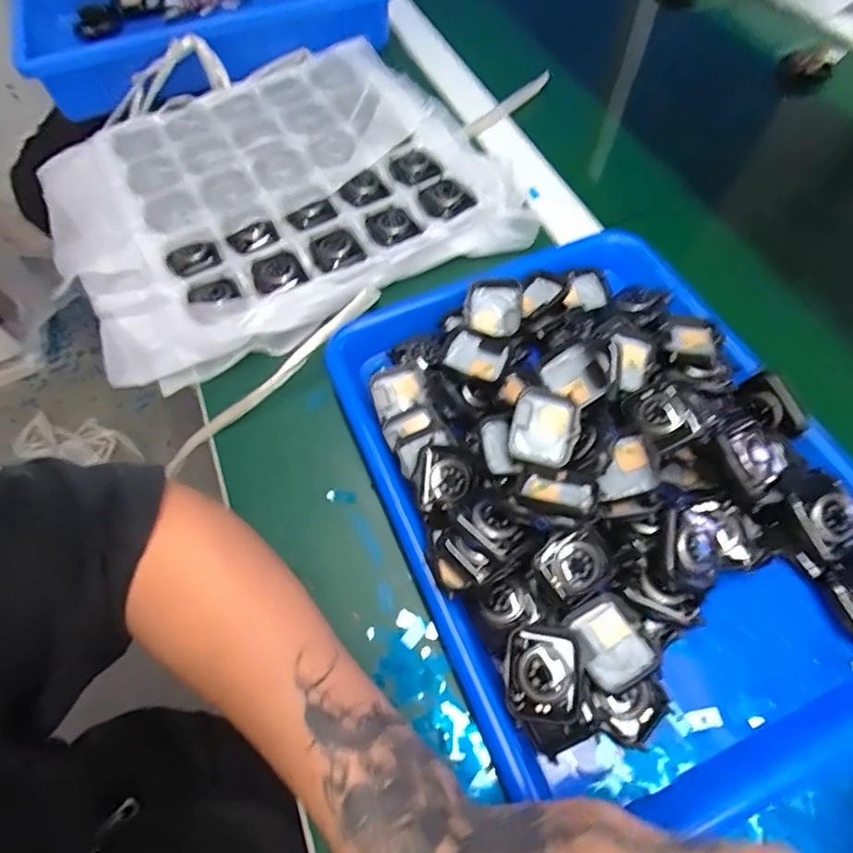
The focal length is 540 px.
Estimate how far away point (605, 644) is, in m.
0.271
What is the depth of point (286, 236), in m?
0.456
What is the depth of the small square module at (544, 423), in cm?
31.2
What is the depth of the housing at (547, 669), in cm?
26.3
